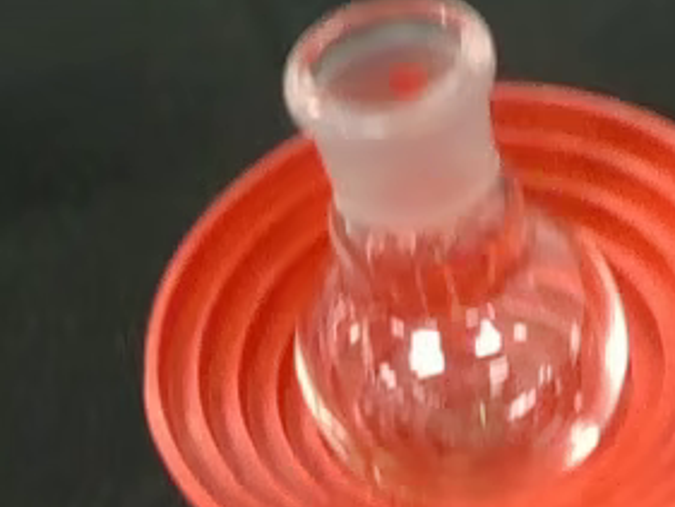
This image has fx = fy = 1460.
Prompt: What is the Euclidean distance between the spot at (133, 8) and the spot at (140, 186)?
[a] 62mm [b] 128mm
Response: a

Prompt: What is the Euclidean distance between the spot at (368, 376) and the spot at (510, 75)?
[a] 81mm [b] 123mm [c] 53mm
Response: b

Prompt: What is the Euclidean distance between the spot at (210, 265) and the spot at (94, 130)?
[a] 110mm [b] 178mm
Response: a

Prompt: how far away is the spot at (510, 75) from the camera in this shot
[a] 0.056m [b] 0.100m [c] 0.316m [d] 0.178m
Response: c

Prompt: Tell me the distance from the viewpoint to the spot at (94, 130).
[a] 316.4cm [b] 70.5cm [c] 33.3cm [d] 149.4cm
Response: c

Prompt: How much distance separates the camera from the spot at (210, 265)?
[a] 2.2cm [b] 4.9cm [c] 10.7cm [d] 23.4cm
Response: d

